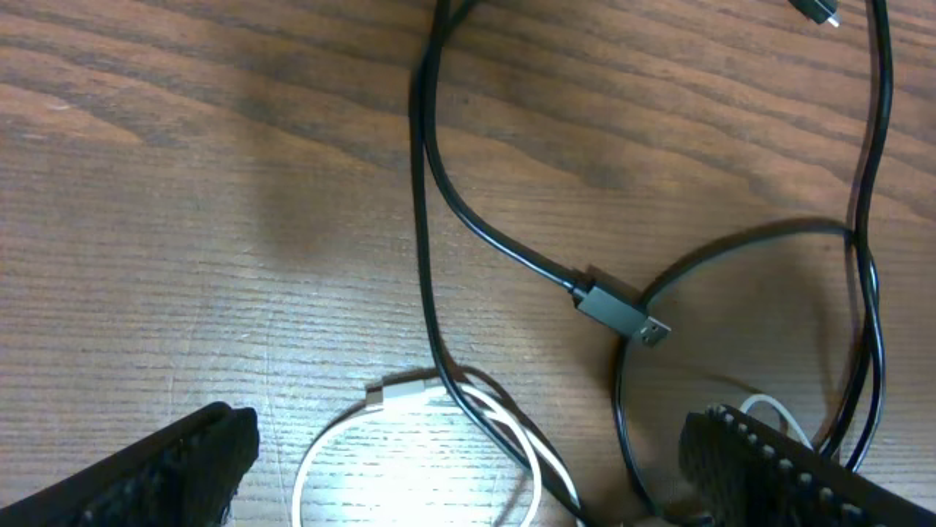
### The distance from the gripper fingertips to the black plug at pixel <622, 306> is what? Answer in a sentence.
The black plug at pixel <622, 306> is located 12cm from the end effector's fingertips.

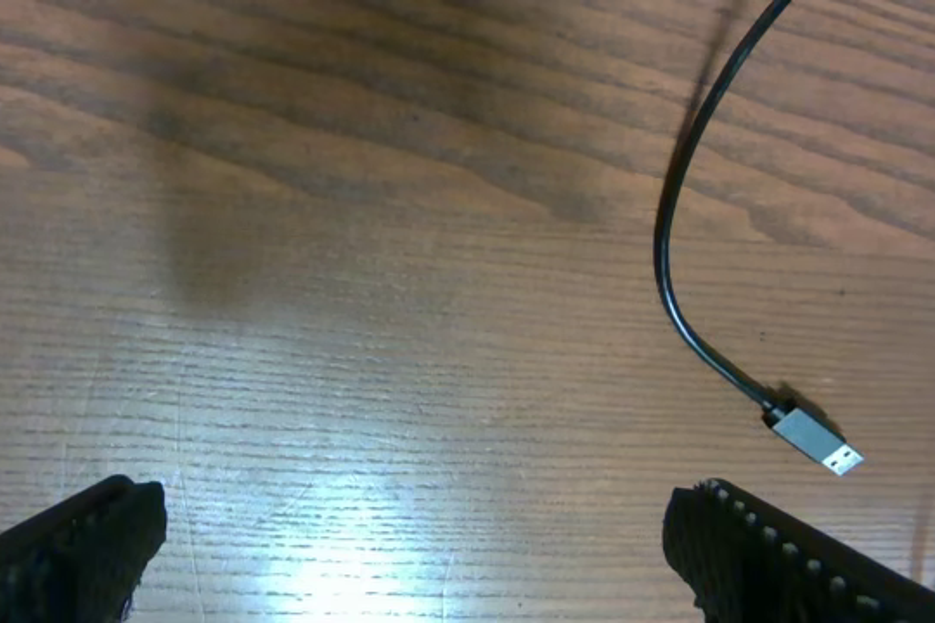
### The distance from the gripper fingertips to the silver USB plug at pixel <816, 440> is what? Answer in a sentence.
The silver USB plug at pixel <816, 440> is located 20cm from the end effector's fingertips.

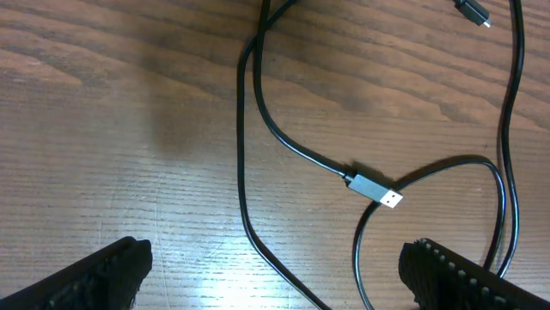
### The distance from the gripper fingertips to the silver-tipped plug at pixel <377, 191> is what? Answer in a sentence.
The silver-tipped plug at pixel <377, 191> is located 13cm from the end effector's fingertips.

